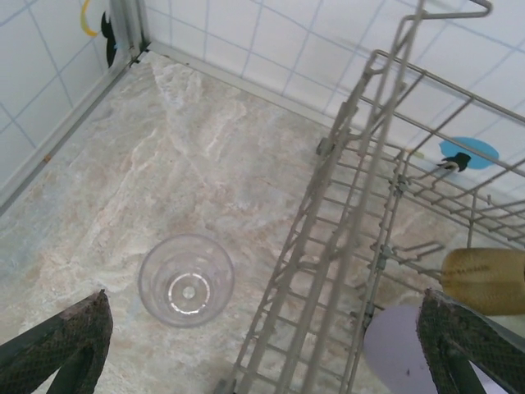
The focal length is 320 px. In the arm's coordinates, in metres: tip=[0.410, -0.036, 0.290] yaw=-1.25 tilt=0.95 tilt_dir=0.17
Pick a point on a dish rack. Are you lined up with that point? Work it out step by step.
Dish rack: pixel (334, 213)
Going straight down, the gripper lands at: (210, 342)
Gap right in the picture ~ 0.157 m
Gap up in the picture ~ 0.163 m
Picture right, in the arm's axes = (cos(yaw), sin(yaw)) = (cos(-1.25), sin(-1.25)) = (0.315, -0.949)
Picture up, in the arm's axes = (-sin(yaw), cos(yaw)) = (0.949, 0.315)
Move = gap right * picture right + gap up * picture up = 0.157 * (0.315, -0.949) + 0.163 * (0.949, 0.315) = (0.204, -0.098) m
Target = tip + move = (0.410, -0.036) + (0.204, -0.098) = (0.614, -0.134) m
Length of the move = sqrt(0.204**2 + (-0.098)**2) = 0.226 m
Lined up (within 0.02 m)? 0.226 >= 0.02, so no
